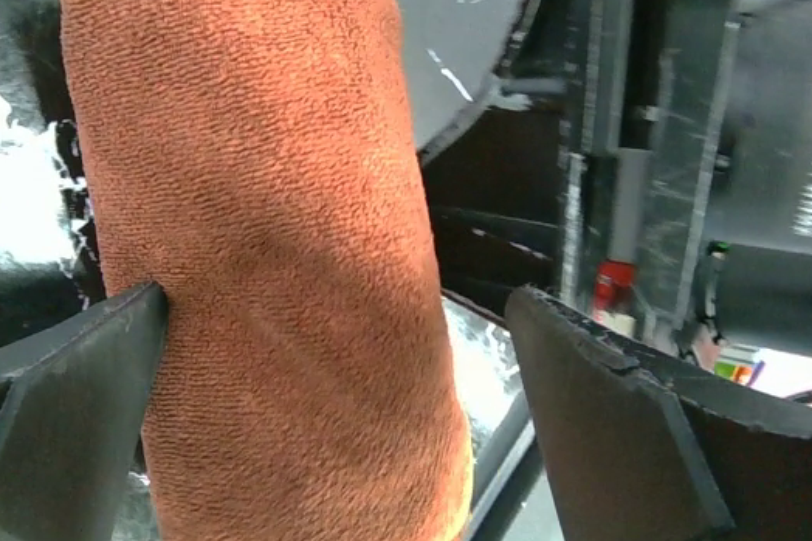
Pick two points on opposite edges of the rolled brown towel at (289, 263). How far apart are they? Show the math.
Actual size ≈ 7.7 cm
Opposite edges: (109, 294), (431, 239)
Size in pixels = √((431 - 109)² + (294 - 239)²) = 327 px
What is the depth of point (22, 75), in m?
0.154
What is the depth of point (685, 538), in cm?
7.8
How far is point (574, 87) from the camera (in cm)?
11.9
